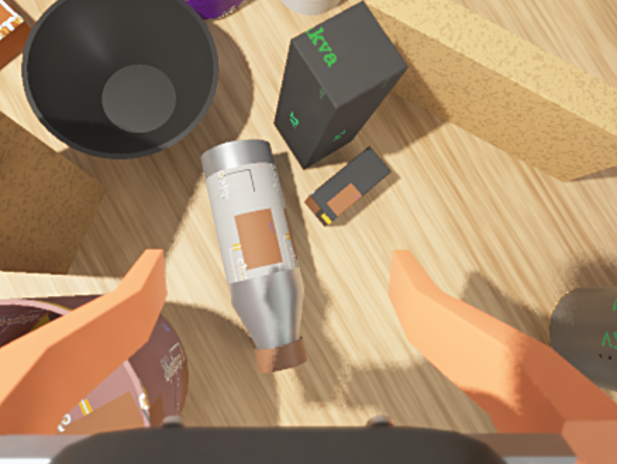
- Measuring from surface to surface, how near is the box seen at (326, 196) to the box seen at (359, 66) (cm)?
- About 1.2 centimeters.
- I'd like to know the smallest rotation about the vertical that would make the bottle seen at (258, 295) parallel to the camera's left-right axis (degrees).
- About 77 degrees.
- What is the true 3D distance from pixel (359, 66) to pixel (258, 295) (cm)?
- About 13.1 centimeters.
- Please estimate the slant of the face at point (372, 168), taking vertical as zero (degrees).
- About 90 degrees.
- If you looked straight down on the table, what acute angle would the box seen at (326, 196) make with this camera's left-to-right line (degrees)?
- About 40 degrees.
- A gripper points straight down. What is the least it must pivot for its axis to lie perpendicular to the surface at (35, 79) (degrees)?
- About 65 degrees.
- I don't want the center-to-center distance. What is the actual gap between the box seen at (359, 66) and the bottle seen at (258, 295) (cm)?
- About 1.5 centimeters.
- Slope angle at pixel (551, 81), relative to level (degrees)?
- About 0 degrees.
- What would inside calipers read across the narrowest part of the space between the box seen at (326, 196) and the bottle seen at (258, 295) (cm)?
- About 1.6 centimeters.
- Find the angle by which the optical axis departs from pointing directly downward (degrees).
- About 11 degrees.
